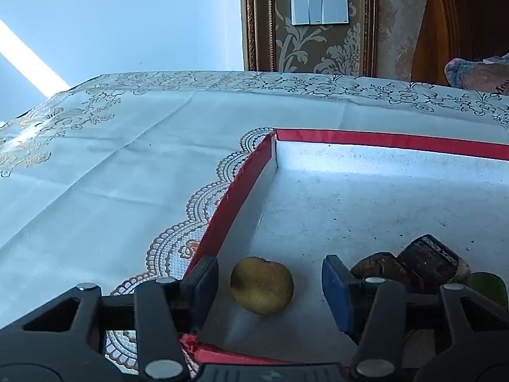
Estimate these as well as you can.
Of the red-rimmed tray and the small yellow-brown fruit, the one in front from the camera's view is the small yellow-brown fruit.
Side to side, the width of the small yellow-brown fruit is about 30 millimeters.
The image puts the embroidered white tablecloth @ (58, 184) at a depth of 287 millimeters.
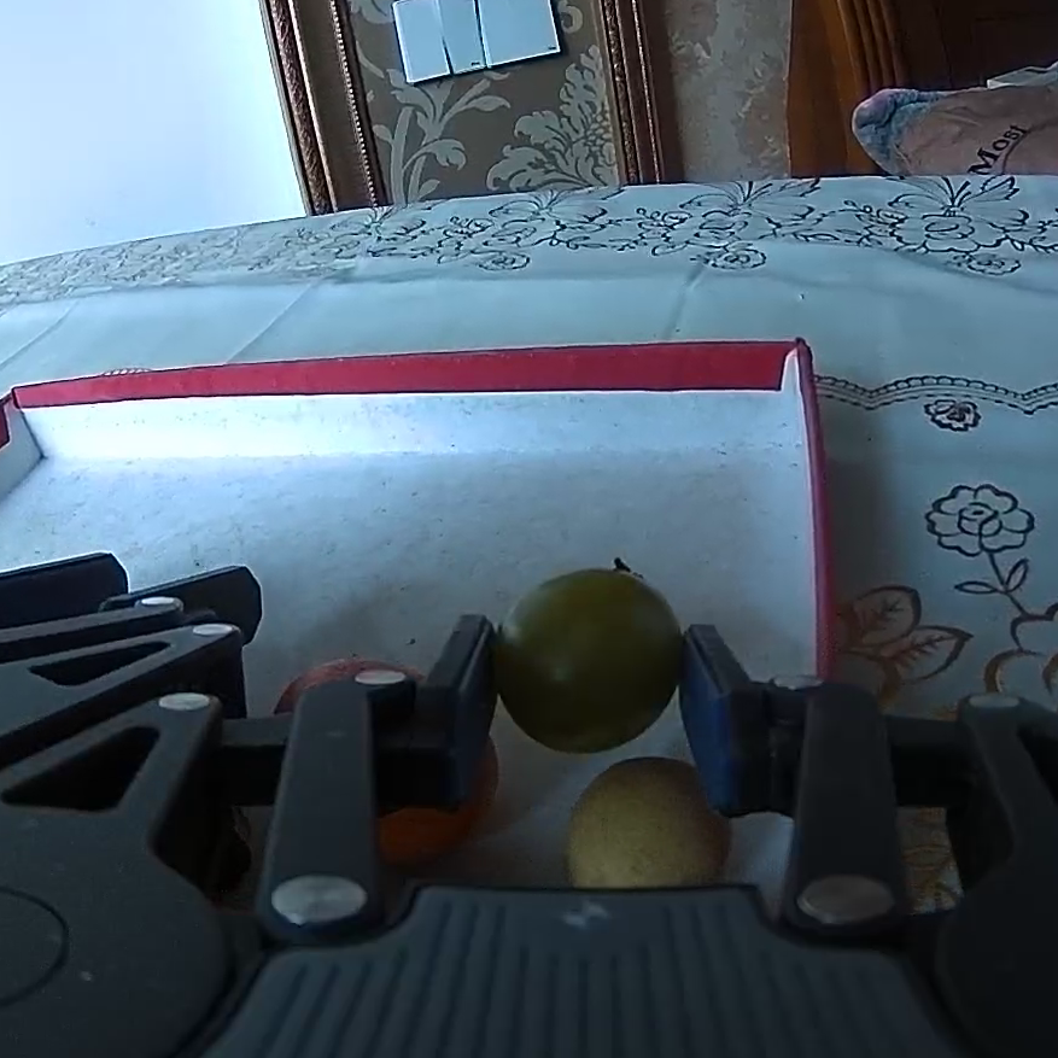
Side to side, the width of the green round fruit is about 30 millimeters.
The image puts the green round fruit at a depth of 129 millimeters.
